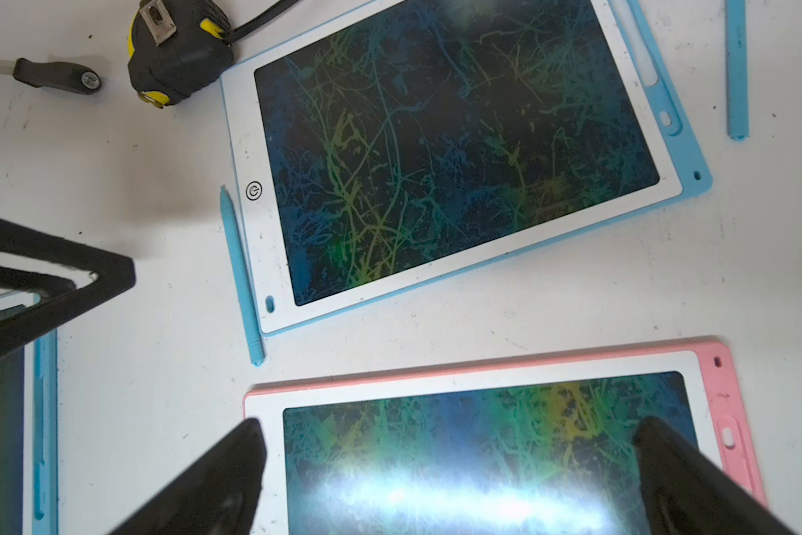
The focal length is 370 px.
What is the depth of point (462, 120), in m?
0.236
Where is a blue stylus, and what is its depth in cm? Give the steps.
Location: (247, 308)
Endpoints: (222, 186), (259, 364)
Apparent size = sqrt((259 - 222)^2 + (364 - 186)^2) = 182 px
Real size ≈ 12.1 cm
Depth = focal length * real size / apparent size = 370 * 12.1 / 182 = 24.6 cm
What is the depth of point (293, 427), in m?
0.229
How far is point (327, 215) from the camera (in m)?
0.246
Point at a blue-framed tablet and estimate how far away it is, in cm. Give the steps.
Location: (465, 123)
Endpoints: (241, 214), (654, 42)
Apparent size = sqrt((654 - 241)^2 + (214 - 42)^2) = 447 px
Real size ≈ 28.3 cm
Depth = focal length * real size / apparent size = 370 * 28.3 / 447 = 23.4 cm
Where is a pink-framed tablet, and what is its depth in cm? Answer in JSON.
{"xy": [465, 463], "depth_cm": 20.5}
